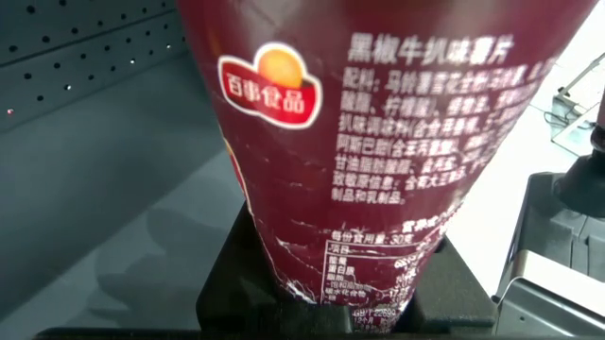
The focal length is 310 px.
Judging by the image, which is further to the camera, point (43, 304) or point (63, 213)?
point (63, 213)

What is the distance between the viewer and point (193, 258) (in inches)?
9.58

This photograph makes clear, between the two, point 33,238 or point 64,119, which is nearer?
point 33,238

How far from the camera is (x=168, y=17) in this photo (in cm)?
36.0

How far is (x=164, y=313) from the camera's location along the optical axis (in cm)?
21.4

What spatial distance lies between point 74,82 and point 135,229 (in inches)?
6.93

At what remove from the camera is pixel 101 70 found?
0.33m

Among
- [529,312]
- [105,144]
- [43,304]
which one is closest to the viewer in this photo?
[43,304]

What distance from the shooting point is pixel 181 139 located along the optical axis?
1.041ft

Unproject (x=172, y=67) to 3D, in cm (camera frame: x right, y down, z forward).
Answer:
(-16.2, -13.1, 38.6)

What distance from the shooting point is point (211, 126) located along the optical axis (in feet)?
1.11

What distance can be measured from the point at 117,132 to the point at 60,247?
0.12m

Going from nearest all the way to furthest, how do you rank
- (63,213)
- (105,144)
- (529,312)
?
(63,213)
(105,144)
(529,312)

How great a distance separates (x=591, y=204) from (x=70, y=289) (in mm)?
640

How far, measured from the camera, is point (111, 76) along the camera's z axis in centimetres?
33.9

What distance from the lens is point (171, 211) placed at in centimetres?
26.5

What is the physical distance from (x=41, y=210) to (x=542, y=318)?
54.9 centimetres

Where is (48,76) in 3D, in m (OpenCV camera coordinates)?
(-0.236, -0.090, 0.286)

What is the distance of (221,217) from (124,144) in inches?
4.89

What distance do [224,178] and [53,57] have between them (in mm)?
189

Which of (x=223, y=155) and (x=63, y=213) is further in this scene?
(x=223, y=155)

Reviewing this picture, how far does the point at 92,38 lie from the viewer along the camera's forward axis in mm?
302

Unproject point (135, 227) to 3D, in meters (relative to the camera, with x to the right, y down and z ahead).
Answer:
(-0.135, 0.044, 0.249)
